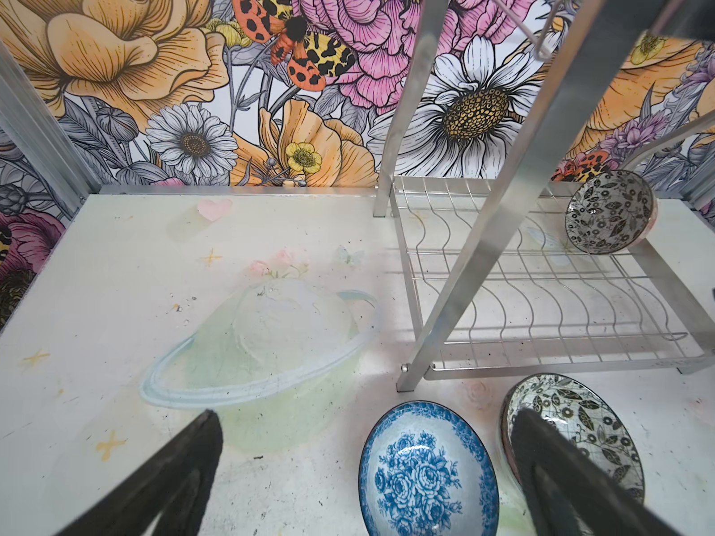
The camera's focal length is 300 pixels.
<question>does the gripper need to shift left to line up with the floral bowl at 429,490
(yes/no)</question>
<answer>no</answer>
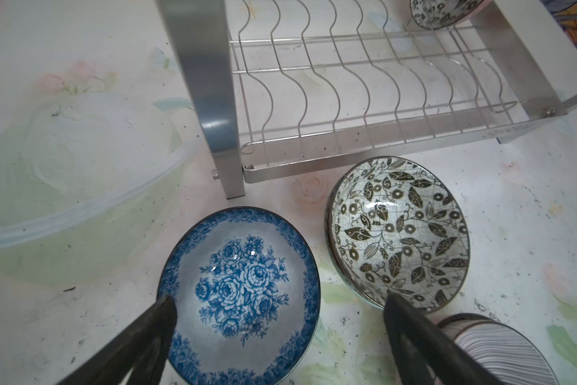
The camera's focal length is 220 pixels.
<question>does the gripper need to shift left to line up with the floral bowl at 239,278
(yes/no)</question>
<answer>yes</answer>
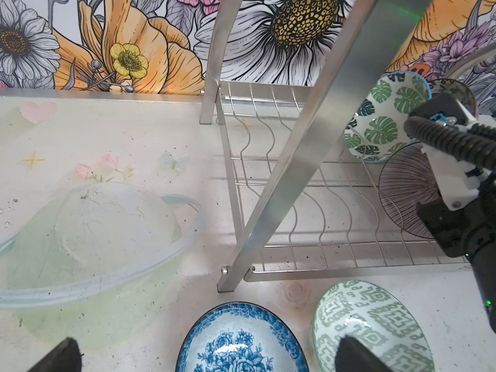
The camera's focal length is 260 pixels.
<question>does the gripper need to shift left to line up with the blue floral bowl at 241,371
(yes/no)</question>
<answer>no</answer>
